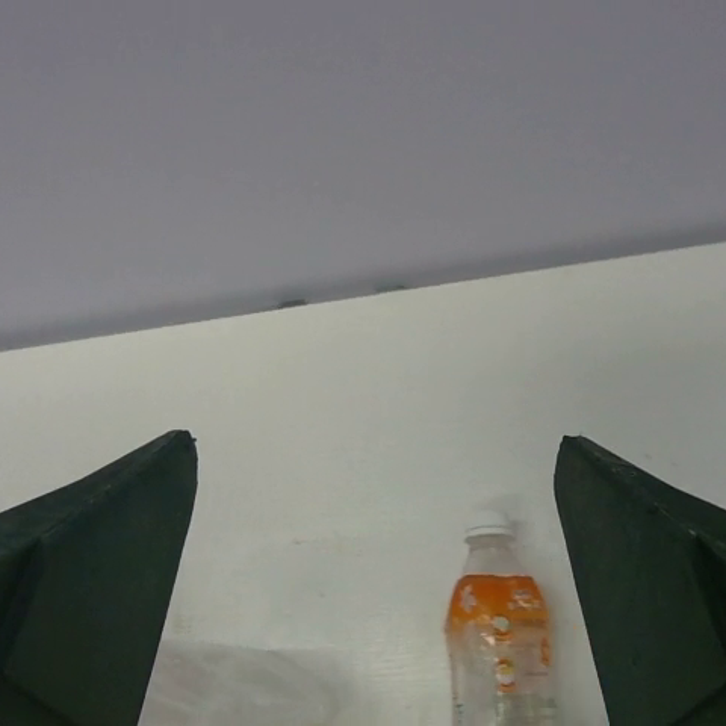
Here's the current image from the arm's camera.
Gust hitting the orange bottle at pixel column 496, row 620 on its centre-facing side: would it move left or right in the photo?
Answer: right
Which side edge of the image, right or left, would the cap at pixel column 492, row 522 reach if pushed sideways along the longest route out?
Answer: left
